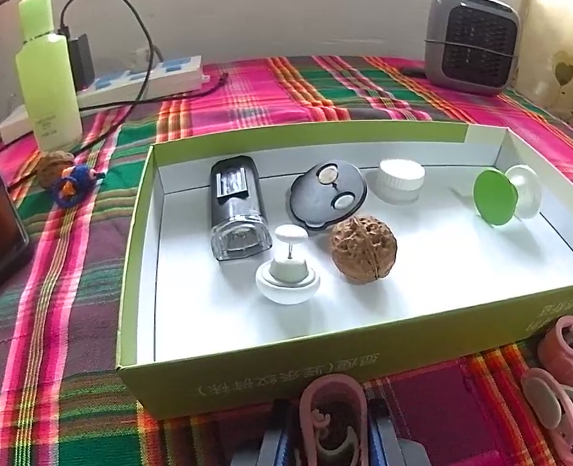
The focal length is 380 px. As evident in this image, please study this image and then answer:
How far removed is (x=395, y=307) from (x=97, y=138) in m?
0.299

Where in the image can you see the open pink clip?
(332, 437)

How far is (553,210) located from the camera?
0.199m

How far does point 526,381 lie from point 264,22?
58.6 centimetres

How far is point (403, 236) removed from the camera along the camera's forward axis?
0.189 metres

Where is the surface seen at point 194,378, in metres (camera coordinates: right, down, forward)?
(-0.028, 0.041, 0.102)

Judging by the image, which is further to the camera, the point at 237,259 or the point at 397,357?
the point at 237,259

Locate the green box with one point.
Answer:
(267, 382)

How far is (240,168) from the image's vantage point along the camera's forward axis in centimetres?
19.8

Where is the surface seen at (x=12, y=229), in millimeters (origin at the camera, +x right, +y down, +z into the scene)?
(-177, -13, 198)

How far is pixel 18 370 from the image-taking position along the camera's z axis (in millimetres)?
133

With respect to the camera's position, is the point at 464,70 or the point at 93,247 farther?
the point at 464,70

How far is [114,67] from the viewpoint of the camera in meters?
0.509

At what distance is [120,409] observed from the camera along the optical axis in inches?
4.73

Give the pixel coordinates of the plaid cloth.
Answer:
(22,450)

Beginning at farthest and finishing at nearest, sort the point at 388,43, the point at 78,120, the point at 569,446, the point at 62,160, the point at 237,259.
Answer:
the point at 388,43
the point at 78,120
the point at 62,160
the point at 237,259
the point at 569,446

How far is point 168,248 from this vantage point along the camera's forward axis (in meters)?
0.184

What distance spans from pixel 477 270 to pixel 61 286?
212 mm

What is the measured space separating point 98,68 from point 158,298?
1.682 feet

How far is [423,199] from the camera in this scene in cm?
21.6
